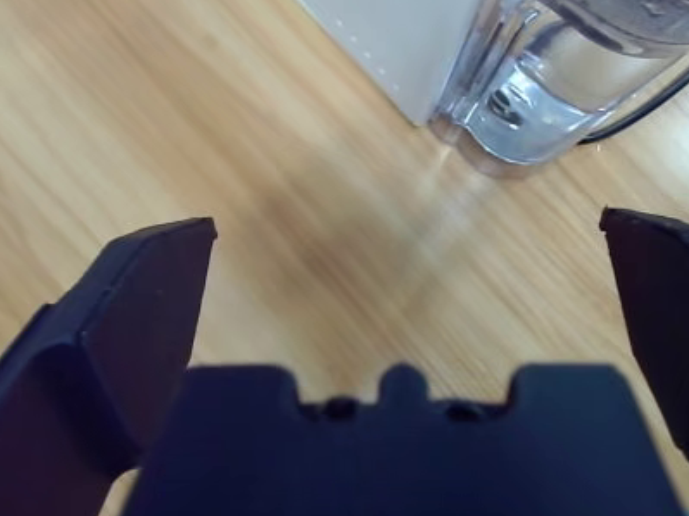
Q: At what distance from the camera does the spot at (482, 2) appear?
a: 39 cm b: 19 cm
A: b: 19 cm
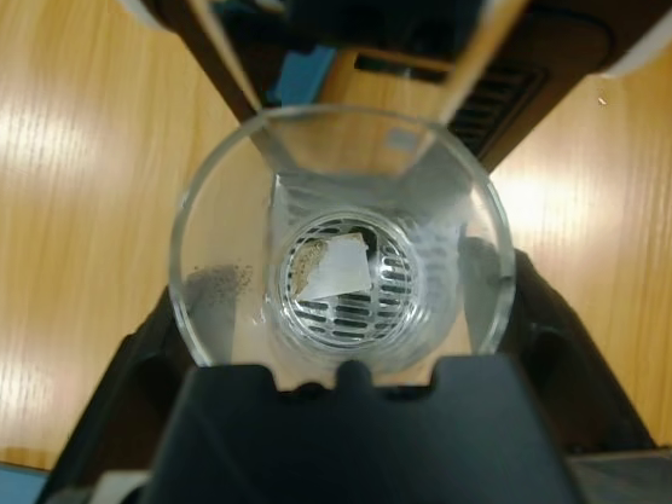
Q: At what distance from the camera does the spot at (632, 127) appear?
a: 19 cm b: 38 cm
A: a: 19 cm
